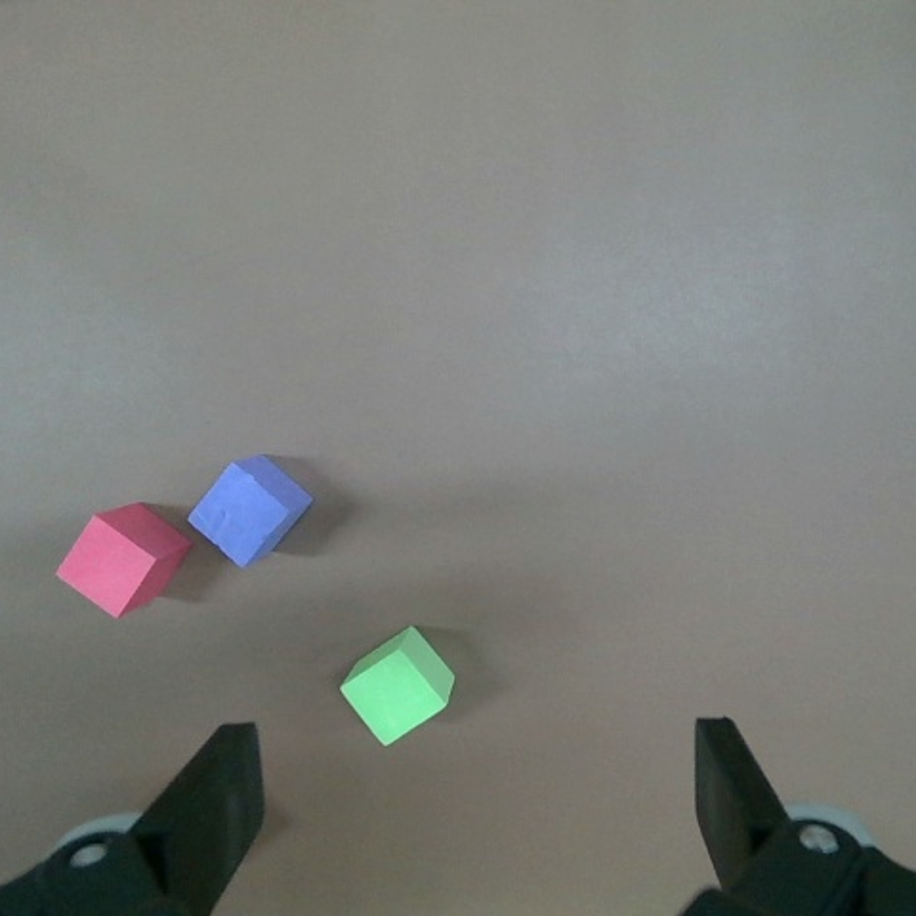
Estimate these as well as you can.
Operator: Drawing a vertical line through the green cube located at (399, 686), how many of the purple block located at (250, 506) and the green cube located at (399, 686) lie strictly to its left in the picture: one or none?
Robot: One.
Operator: Suppose the robot spins its wrist half a turn around the camera's viewing axis. Would the purple block located at (250, 506) then appear left or right of the green cube located at (399, 686)?
Robot: Right.
Operator: If y grows downward from the top of the photo, does the green cube located at (399, 686) have a smaller y than the purple block located at (250, 506)?
Robot: No.
